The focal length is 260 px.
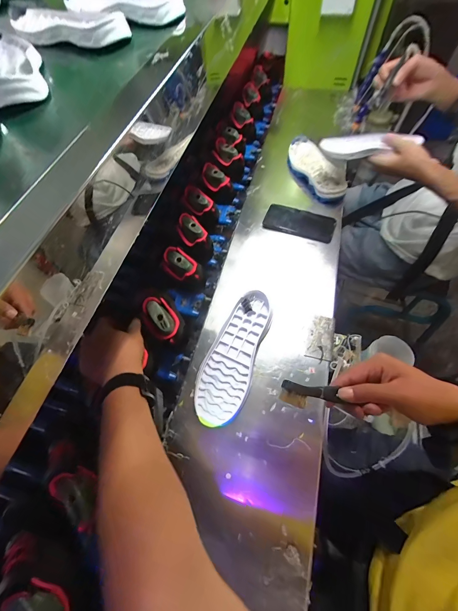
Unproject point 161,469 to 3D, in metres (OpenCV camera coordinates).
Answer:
(-0.072, 0.175, 0.281)

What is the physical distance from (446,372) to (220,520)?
118.4 cm

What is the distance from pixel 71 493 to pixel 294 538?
0.308 metres

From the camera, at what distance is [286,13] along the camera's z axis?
773mm

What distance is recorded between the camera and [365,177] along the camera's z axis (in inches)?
35.34

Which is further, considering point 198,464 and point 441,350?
point 441,350

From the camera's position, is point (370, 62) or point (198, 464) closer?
point (198, 464)

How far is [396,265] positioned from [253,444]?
59.7 cm

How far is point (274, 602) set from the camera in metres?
0.321

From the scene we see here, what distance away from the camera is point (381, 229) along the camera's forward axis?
0.708 metres

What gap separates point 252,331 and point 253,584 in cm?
33.8

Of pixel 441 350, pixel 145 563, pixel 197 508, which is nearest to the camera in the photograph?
pixel 145 563

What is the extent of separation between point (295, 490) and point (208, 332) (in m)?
0.281

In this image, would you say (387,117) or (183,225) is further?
(387,117)

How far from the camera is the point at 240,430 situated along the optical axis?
416 millimetres

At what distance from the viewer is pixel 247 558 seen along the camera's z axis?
34.3 centimetres

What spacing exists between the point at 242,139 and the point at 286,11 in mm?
393

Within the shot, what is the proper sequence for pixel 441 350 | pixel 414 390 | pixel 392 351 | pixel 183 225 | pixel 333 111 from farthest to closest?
1. pixel 441 350
2. pixel 333 111
3. pixel 183 225
4. pixel 392 351
5. pixel 414 390

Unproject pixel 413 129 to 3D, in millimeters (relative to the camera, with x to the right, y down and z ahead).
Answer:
(559, -535, 799)

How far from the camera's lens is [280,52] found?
0.853 m

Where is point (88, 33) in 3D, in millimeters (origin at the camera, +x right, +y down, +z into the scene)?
(-180, -348, 337)

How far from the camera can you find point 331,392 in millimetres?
326

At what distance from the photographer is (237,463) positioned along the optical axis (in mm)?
398
